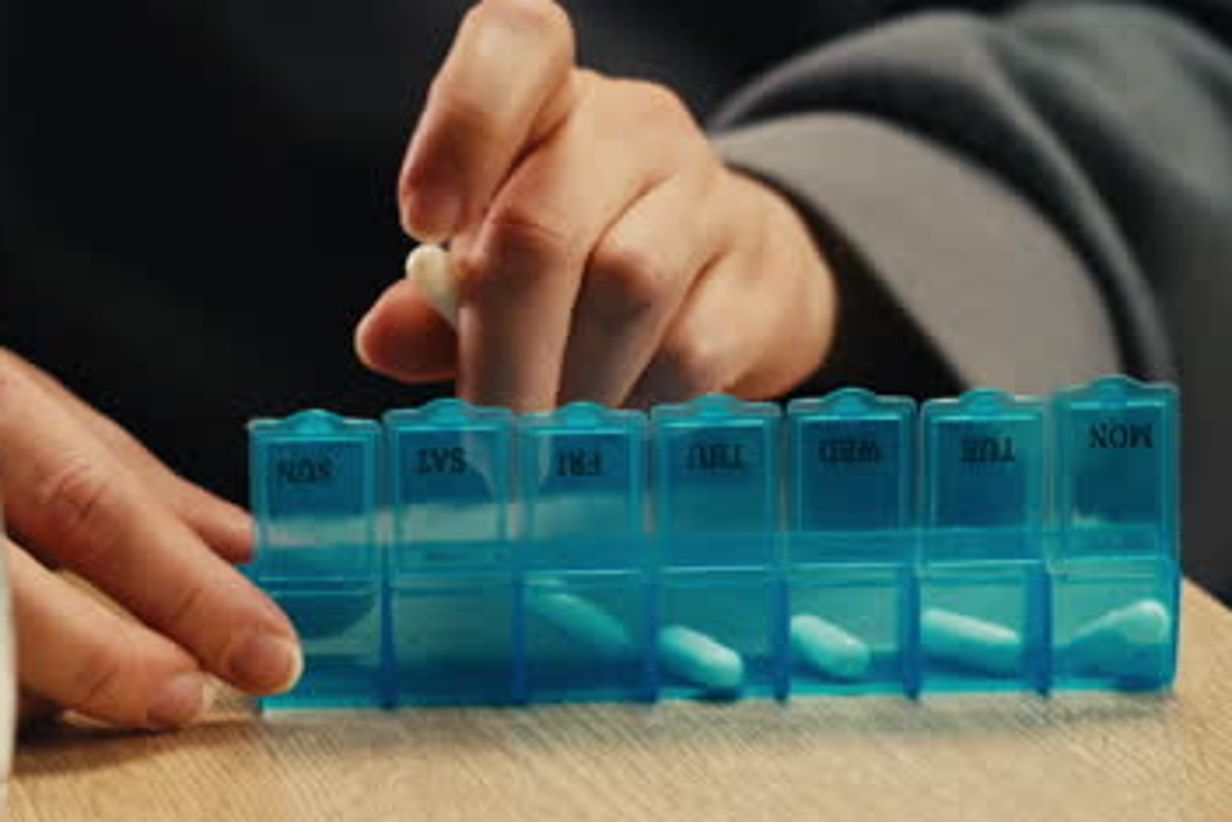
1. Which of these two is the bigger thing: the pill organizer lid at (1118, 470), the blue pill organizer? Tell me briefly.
The blue pill organizer, by longest dimension.
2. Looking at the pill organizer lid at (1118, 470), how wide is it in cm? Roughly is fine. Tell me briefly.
About 2 centimetres, judging by the image.
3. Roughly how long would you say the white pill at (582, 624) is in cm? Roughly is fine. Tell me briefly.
About 2 centimetres, I think.
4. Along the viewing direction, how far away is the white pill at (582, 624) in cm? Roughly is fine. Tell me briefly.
Somewhere near 48 centimetres.
